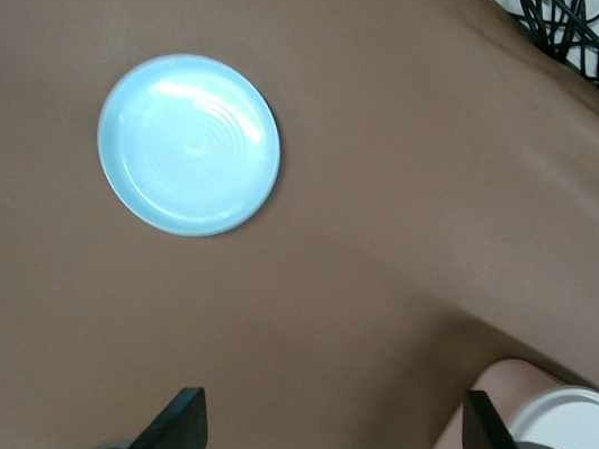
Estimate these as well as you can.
Q: How far forward along the gripper's axis does the light blue plate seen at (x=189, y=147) sit relative to the gripper's fingertips? (in cm) Roughly is fine. Tell me briefly.
A: 32 centimetres forward.
Q: Across and up/down, how far is the light blue plate from where the TCP is pointing? (in cm) Roughly is fine. Answer in a sentence.
A: I'd say 18 centimetres left and 14 centimetres up.
